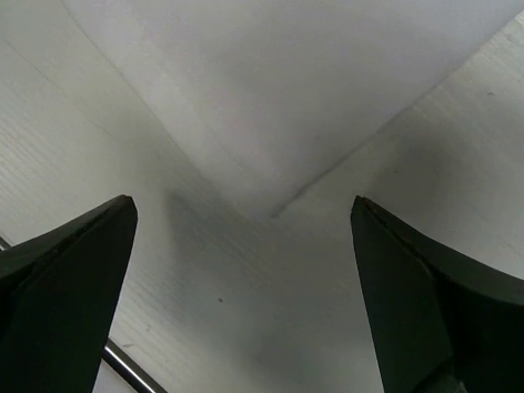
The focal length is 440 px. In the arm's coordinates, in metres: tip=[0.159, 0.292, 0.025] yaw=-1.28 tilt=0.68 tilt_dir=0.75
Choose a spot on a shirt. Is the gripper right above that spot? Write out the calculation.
Shirt: at (294, 20)
Spot straight below the gripper: (256, 195)
Error right in the image ≈ 0.013 m
Error up in the image ≈ 0.061 m
Image right, in the arm's axes = (cos(yaw), sin(yaw)) = (cos(-1.28), sin(-1.28)) = (0.287, -0.958)
Image up, in the arm's axes = (-sin(yaw), cos(yaw)) = (0.958, 0.287)
Move = error right × image right + error up × image up = 0.013 × (0.287, -0.958) + 0.061 × (0.958, 0.287) = (0.062, 0.005) m
Target = tip + move = (0.159, 0.292) + (0.062, 0.005) = (0.221, 0.297) m
Distance to move = √(0.062² + 0.005²) = 0.062 m
Lined up (within 0.02 m)? 0.062 ≥ 0.02, so no
